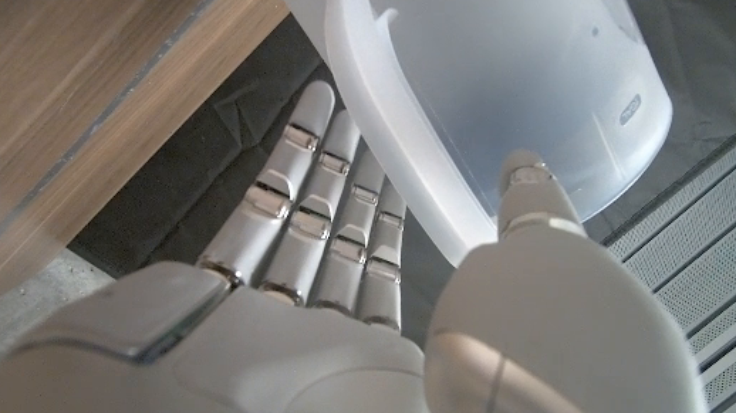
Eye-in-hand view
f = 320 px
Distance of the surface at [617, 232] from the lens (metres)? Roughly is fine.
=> 0.81
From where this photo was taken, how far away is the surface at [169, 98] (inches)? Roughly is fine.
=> 17
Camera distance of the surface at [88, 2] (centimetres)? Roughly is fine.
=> 21
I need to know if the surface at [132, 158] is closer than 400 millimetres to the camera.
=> No
